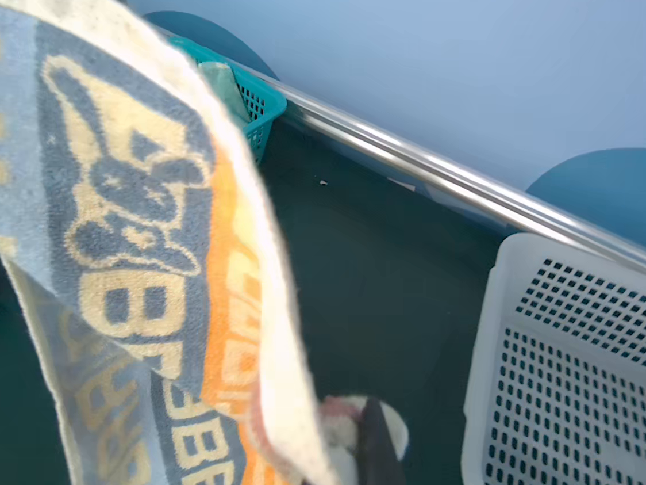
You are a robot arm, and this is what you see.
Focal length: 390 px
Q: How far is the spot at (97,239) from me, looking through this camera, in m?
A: 0.132 m
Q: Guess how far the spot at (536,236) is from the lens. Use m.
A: 0.399 m
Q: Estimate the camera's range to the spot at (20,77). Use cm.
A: 11.4 cm
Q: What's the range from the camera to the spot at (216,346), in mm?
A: 139 mm
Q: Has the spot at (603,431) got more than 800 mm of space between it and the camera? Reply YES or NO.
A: NO
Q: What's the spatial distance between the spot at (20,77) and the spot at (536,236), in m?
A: 0.426 m
